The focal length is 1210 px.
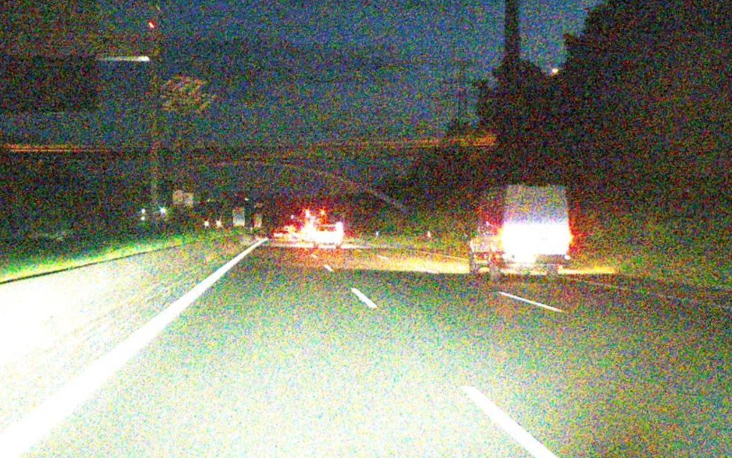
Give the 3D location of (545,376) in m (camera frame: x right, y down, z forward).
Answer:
(1.81, 1.42, 12.38)

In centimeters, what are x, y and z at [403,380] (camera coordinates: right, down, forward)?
(37, 142, 1198)

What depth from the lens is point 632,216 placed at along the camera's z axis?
58731 millimetres

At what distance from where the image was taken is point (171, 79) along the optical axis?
4909 centimetres

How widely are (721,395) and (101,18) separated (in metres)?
33.5

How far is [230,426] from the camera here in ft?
30.2

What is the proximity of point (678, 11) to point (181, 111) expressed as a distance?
30.4m

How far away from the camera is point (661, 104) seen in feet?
210

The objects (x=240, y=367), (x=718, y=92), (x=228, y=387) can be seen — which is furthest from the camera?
(x=718, y=92)

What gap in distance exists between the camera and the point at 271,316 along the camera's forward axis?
63.9 feet

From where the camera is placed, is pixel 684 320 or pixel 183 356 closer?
pixel 183 356

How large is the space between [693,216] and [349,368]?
143 feet

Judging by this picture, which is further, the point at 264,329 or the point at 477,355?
the point at 264,329

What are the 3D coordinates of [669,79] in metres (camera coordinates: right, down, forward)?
(16.47, -7.76, 66.68)

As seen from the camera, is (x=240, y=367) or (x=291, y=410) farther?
(x=240, y=367)

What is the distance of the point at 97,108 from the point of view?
4290 cm

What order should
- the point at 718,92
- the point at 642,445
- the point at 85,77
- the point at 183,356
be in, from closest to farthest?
the point at 642,445, the point at 183,356, the point at 85,77, the point at 718,92

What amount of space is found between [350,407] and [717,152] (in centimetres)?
4712

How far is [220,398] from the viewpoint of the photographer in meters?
10.6

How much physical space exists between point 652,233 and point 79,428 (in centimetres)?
4385

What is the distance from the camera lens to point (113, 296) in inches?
844

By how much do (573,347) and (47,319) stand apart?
6.80 m

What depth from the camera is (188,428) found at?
895cm
